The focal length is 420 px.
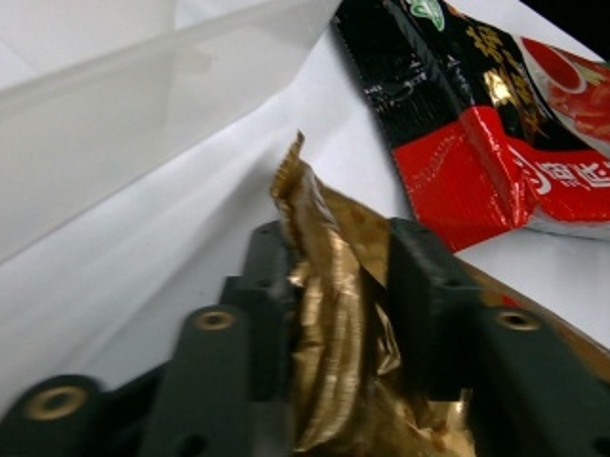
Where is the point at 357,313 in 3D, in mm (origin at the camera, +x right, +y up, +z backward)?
(11, -17, -84)

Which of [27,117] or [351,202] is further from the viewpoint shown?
[351,202]

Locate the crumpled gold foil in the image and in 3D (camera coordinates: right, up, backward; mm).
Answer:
(328, 219), at (6, 2, -98)

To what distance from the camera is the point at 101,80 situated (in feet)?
0.23

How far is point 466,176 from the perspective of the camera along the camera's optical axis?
0.15 meters

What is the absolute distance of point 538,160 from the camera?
181 millimetres

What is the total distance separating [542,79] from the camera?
23.8cm

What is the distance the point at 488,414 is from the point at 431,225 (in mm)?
89

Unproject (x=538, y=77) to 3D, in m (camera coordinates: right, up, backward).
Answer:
(0.135, 0.087, -0.238)

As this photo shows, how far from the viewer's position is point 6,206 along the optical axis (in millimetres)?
75

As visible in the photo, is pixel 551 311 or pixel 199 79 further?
pixel 551 311

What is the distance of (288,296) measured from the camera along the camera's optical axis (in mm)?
80

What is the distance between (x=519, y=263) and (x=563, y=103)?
11.4cm

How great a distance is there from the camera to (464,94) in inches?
6.38

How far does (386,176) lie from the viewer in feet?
0.56

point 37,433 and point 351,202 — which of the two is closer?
point 37,433

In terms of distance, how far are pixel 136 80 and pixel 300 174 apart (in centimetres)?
5.1
